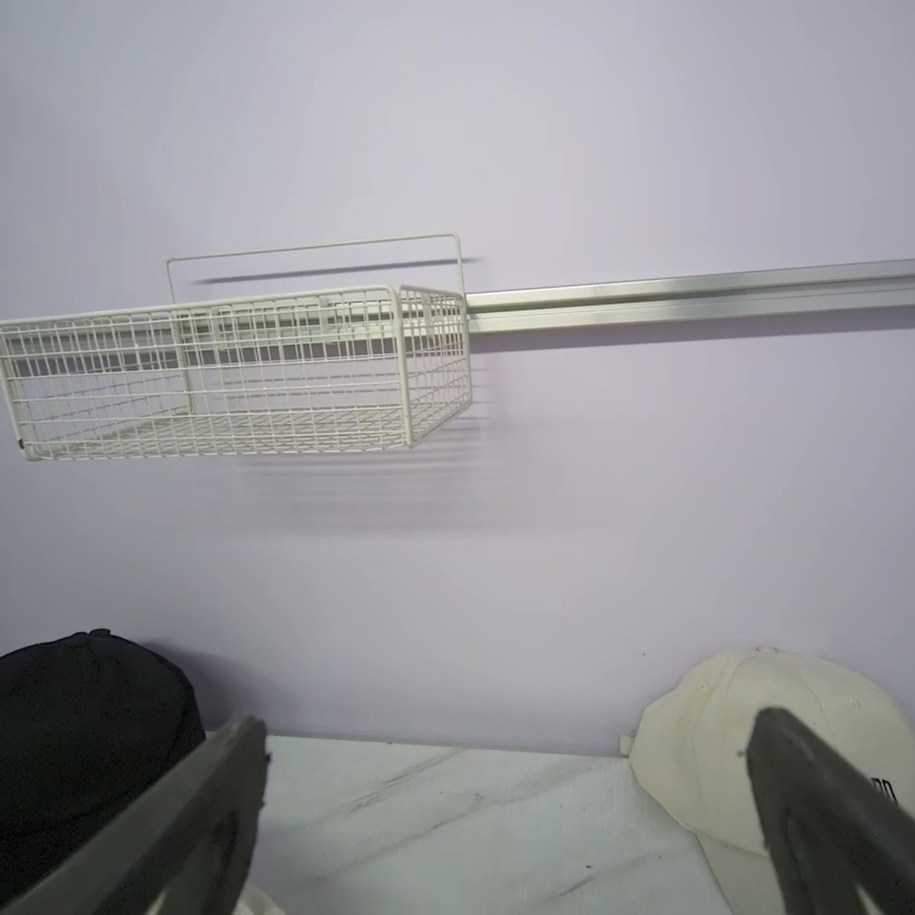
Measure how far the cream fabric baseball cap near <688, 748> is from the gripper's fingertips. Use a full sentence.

Right now, the cream fabric baseball cap near <688, 748> is 0.401 m from the gripper tips.

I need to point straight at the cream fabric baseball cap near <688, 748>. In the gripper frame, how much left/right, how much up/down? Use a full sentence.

The sideways and vertical offset from the gripper's axis to the cream fabric baseball cap near <688, 748> is 0.149 m to the right and 0.306 m down.

